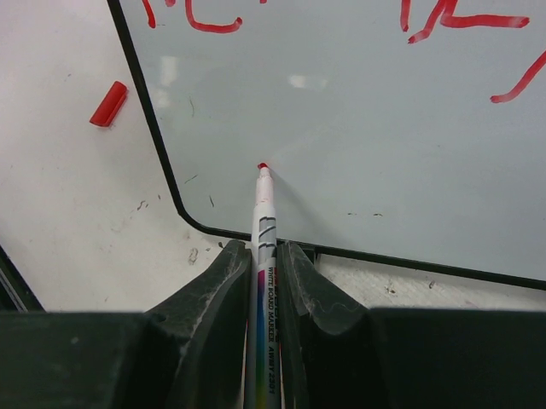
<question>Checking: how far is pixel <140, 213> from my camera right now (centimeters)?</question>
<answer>27.9 cm</answer>
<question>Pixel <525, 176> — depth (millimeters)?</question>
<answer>146 mm</answer>
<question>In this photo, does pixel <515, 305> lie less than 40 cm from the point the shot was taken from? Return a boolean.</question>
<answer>True</answer>
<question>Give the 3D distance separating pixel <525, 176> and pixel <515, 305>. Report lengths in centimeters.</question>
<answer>8.4 cm</answer>
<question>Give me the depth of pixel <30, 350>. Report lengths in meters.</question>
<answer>0.030 m</answer>
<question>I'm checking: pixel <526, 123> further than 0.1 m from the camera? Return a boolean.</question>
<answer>True</answer>
